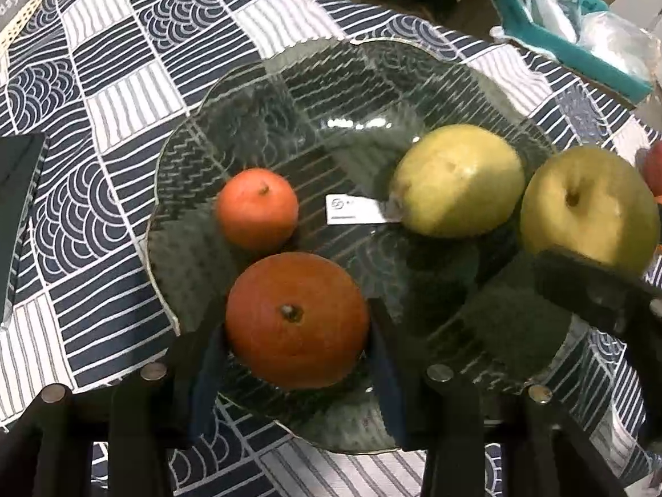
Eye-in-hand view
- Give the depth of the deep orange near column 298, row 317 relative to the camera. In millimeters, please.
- 90mm.
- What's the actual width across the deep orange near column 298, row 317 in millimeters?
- 42mm.
